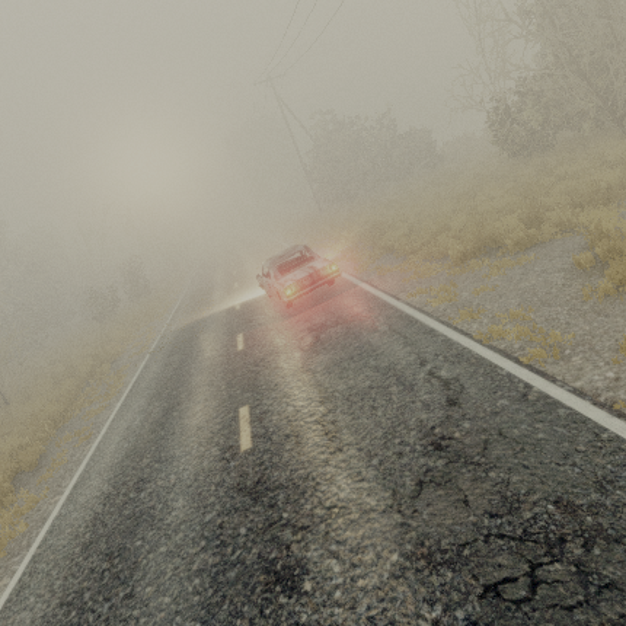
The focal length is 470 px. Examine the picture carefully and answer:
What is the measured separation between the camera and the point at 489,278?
9.50 metres

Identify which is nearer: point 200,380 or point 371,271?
point 200,380

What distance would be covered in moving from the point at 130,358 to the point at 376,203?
1666 cm

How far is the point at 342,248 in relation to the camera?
2009cm

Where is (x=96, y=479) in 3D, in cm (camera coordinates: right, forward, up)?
(-388, 854, -292)

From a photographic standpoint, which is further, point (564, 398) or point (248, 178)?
point (248, 178)

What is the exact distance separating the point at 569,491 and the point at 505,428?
3.42ft

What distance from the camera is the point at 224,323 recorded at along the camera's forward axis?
1529 cm

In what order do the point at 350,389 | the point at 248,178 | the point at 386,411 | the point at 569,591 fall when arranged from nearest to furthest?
the point at 569,591 < the point at 386,411 < the point at 350,389 < the point at 248,178

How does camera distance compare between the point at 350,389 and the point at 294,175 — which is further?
the point at 294,175

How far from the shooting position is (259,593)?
443 cm

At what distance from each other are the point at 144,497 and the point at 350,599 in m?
4.13

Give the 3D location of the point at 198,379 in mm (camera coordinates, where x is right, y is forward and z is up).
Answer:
(-2704, 11065, -1495)

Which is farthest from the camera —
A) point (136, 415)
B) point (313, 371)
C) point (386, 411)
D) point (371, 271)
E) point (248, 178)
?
point (248, 178)

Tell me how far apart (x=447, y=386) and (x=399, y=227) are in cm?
1098

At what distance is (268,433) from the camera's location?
710cm

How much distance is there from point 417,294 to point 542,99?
12893 mm

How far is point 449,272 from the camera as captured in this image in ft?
35.4

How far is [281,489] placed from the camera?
569 cm

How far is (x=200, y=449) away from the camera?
7.63 meters

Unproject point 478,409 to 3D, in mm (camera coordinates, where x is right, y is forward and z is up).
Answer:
(1874, 5554, -1069)

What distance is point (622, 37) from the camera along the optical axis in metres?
14.9
